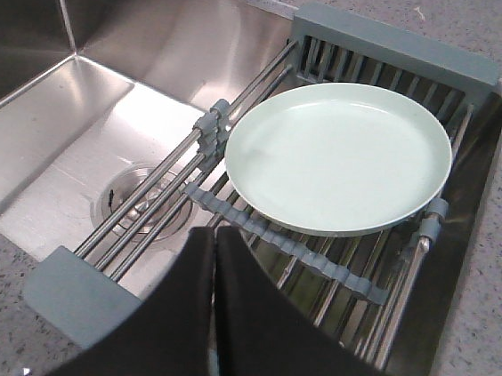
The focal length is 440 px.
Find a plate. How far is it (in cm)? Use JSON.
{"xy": [336, 158], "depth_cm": 39.7}
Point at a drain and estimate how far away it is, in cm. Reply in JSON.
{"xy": [119, 189], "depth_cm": 56.4}
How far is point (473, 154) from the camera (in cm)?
37.1
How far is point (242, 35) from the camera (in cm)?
52.6
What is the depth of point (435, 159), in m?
0.36
